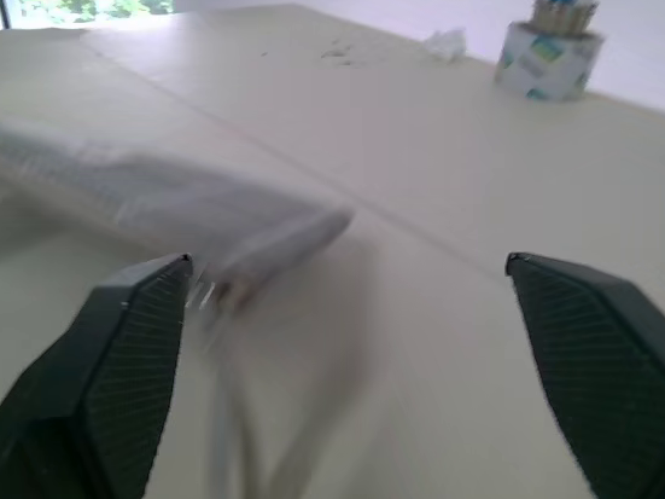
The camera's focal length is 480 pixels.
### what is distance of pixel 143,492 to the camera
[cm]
Maybe 7.1 centimeters.

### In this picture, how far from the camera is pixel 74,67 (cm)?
The depth is 46.1 centimeters.

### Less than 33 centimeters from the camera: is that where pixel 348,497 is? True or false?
true

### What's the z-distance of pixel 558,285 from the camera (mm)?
It's 86 millimeters away.

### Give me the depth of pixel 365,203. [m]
The camera is 0.294 meters from pixel 365,203.

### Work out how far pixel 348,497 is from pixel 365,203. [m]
I'd say 0.184 meters.

